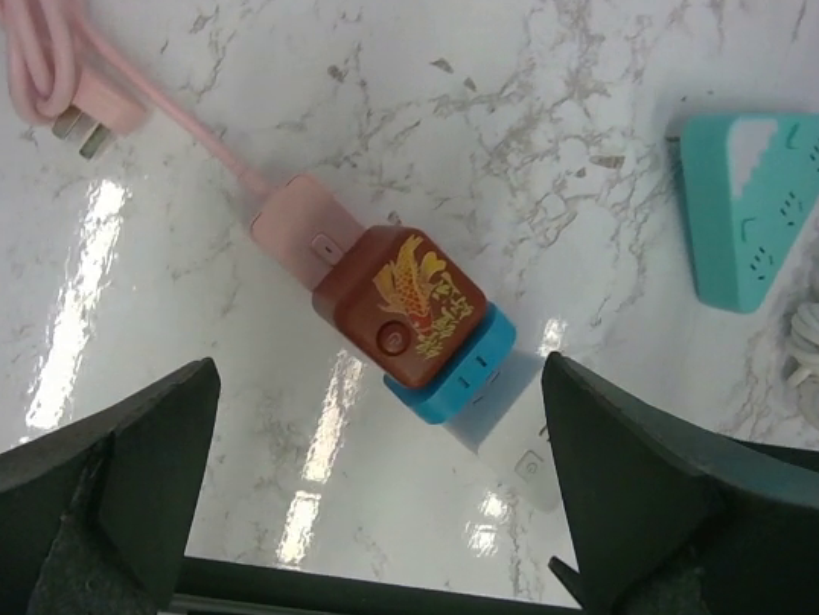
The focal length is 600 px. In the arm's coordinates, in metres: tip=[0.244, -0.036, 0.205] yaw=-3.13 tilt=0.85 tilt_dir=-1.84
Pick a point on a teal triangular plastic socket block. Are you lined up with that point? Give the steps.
Teal triangular plastic socket block: at (757, 169)
Spot straight below the gripper: (278, 309)
Error right in the picture ≈ 0.286 m
Error up in the picture ≈ 0.081 m
Picture right, in the arm's axes = (cos(yaw), sin(yaw)) = (cos(-3.13), sin(-3.13)) = (-1.000, -0.012)
Picture up, in the arm's axes = (-sin(yaw), cos(yaw)) = (0.012, -1.000)
Move = error right * picture right + error up * picture up = 0.286 * (-1.000, -0.012) + 0.081 * (0.012, -1.000) = (-0.285, -0.084) m
New position = tip + move = (0.244, -0.036) + (-0.285, -0.084) = (-0.041, -0.120) m
Length of the move = sqrt((-0.285)^2 + (-0.084)^2) = 0.297 m
Lined up (within 0.02 m)? 0.297 >= 0.02, so no
